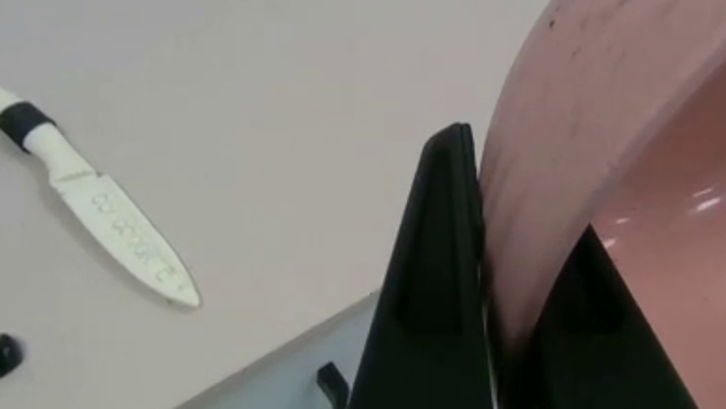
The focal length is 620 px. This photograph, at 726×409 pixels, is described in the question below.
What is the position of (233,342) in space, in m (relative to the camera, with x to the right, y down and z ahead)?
(-0.060, 0.066, 0.305)

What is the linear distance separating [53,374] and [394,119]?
0.250 meters

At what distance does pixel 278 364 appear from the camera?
0.306m

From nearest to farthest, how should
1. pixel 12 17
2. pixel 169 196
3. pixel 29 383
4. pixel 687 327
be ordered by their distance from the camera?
pixel 687 327, pixel 29 383, pixel 169 196, pixel 12 17

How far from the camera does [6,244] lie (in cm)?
32.7

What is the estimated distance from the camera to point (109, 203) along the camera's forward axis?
34.1cm

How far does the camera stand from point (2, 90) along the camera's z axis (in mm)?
387

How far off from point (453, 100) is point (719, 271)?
332mm

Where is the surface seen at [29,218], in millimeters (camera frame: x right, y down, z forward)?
(-170, 7, 339)

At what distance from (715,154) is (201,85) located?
0.359 metres

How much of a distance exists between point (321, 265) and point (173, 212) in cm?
8.6

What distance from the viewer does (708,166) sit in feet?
0.422

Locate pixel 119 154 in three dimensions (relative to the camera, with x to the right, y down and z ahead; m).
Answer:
(-0.139, -0.029, 0.375)

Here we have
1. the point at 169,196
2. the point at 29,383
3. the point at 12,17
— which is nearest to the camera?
the point at 29,383

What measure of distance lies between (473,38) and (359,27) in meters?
0.100

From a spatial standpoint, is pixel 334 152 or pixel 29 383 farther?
pixel 334 152

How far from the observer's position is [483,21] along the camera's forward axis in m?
0.543

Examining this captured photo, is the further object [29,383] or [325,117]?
[325,117]

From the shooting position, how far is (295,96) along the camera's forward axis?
1.420 feet

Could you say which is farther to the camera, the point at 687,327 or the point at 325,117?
the point at 325,117

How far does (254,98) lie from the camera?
0.425 m

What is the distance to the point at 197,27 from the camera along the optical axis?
1.548 ft

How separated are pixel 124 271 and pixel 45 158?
85 millimetres
